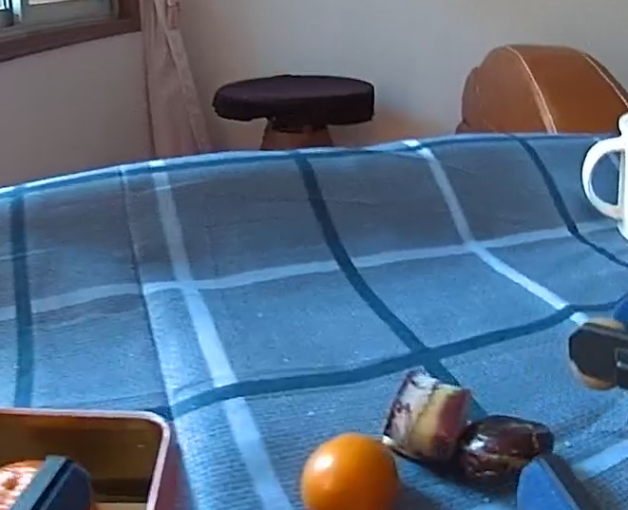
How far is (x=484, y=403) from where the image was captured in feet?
0.871

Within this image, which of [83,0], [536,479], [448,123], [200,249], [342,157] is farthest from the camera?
[448,123]

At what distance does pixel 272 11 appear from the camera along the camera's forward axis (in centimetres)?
239.9

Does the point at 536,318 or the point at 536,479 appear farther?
the point at 536,318

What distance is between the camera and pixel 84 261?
351 millimetres

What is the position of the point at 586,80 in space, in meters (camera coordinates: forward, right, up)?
(1.320, 0.691, 0.455)

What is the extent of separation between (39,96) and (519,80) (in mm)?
1401

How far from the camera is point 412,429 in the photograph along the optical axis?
0.222 meters

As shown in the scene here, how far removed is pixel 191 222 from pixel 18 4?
63.31 inches

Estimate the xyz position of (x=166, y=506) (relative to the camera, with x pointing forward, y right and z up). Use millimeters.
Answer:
(161, -45, -76)

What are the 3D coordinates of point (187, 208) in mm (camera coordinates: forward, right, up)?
(390, -86, 32)

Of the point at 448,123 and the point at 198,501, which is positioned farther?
the point at 448,123

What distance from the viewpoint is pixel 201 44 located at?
2.491 meters

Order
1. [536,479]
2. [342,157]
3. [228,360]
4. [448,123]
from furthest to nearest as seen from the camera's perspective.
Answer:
1. [448,123]
2. [342,157]
3. [228,360]
4. [536,479]

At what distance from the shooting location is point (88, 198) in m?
0.379

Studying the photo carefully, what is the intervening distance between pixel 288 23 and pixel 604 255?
2.263m

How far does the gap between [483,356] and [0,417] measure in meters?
0.236

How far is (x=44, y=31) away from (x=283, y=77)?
1035mm

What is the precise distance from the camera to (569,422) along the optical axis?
9.83 inches

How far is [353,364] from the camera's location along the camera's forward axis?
11.64 inches

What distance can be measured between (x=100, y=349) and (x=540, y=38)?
2457mm

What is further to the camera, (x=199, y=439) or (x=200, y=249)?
(x=200, y=249)

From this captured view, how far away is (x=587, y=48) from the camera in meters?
2.236
